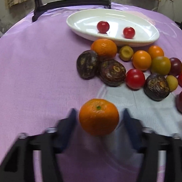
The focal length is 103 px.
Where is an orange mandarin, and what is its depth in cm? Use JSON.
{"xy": [99, 117], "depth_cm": 9.5}
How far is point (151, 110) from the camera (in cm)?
13.2
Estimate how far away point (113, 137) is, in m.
0.110
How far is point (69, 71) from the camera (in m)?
0.163
